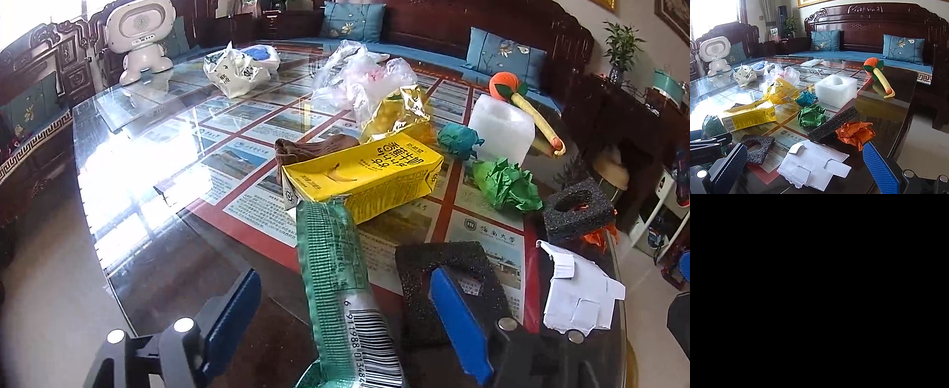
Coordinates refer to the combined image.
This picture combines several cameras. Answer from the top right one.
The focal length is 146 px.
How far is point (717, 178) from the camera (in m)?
0.068
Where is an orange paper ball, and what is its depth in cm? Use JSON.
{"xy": [854, 133], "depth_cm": 21.1}
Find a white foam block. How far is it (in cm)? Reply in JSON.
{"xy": [835, 91], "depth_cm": 33.1}
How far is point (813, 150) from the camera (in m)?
0.198
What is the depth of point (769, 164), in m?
0.211
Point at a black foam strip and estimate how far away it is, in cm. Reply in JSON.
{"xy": [833, 124], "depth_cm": 21.0}
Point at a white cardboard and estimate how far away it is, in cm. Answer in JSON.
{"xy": [814, 164], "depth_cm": 17.5}
